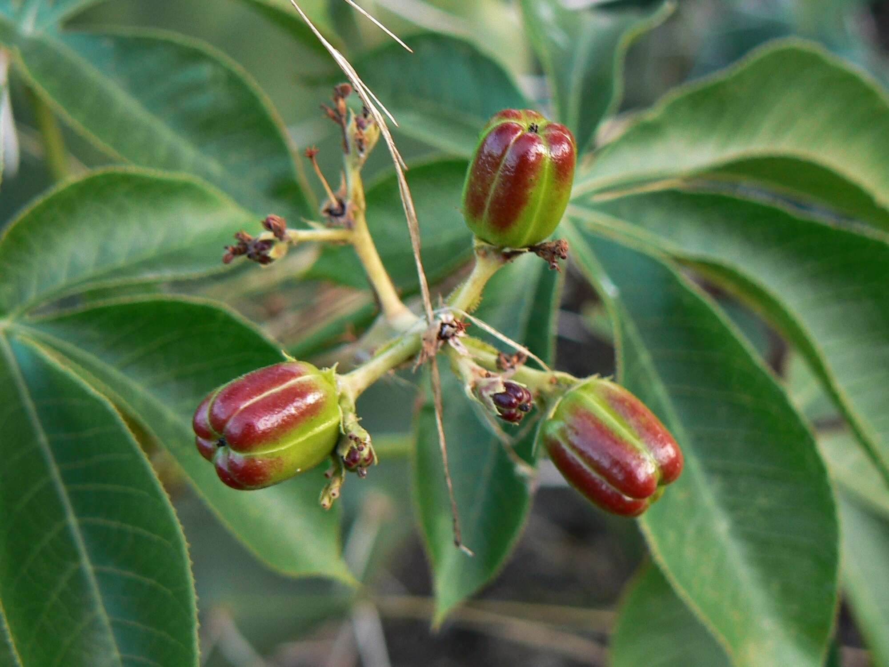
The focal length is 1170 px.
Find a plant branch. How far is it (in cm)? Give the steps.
Pixel: (378, 273)
Opposite edges: (354, 215), (400, 320)
Apparent span = sqrt((400 - 354)^2 + (320 - 215)^2) = 115 px
Actual span: about 1.1 cm
Distance from the camera = focal length * actual span / apparent span = 1170 * 1.1 / 115 = 11.2 cm
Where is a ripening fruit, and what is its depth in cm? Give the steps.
Pixel: (268, 423)
Opposite edges: (201, 453), (336, 393)
Apparent span = sqrt((336 - 201)^2 + (453 - 393)^2) = 148 px
Actual span: about 1.2 cm
Distance from the camera = focal length * actual span / apparent span = 1170 * 1.2 / 148 = 9.5 cm
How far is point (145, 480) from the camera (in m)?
0.110
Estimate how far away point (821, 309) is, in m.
0.133
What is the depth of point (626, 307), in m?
0.132
